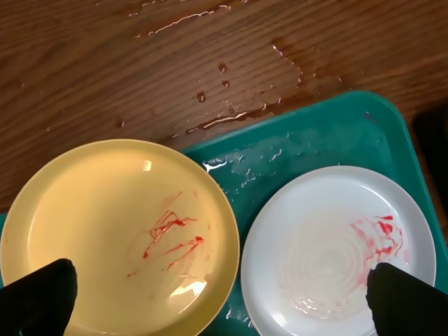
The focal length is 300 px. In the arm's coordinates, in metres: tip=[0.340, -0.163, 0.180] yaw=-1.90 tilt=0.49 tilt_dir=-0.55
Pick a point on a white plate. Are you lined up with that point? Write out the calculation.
White plate: at (339, 251)
Spot straight below the gripper: (199, 210)
Offset right in the picture ≈ 0.135 m
Offset up in the picture ≈ -0.042 m
Picture right, in the arm's axes = (cos(yaw), sin(yaw)) = (cos(-1.90), sin(-1.90)) = (-0.323, -0.946)
Picture up, in the arm's axes = (-sin(yaw), cos(yaw)) = (0.946, -0.323)
Move = offset right * picture right + offset up * picture up = 0.135 * (-0.323, -0.946) + (-0.042) * (0.946, -0.323) = (-0.083, -0.114) m
Target = tip + move = (0.340, -0.163) + (-0.083, -0.114) = (0.257, -0.277) m
Length of the move = sqrt((-0.083)^2 + (-0.114)^2) = 0.141 m
Lined up (within 0.02 m)? 0.141 >= 0.02, so no
